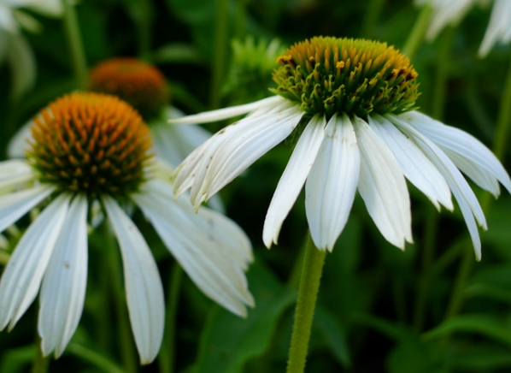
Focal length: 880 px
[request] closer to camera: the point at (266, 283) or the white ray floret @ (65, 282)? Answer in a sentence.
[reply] The white ray floret @ (65, 282) is closer.
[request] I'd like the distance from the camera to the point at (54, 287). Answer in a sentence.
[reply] The depth is 7.9 inches.
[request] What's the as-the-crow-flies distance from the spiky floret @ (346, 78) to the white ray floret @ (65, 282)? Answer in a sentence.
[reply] It's about 3.2 inches.
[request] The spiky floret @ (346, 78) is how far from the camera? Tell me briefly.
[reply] Looks like 8.0 inches.
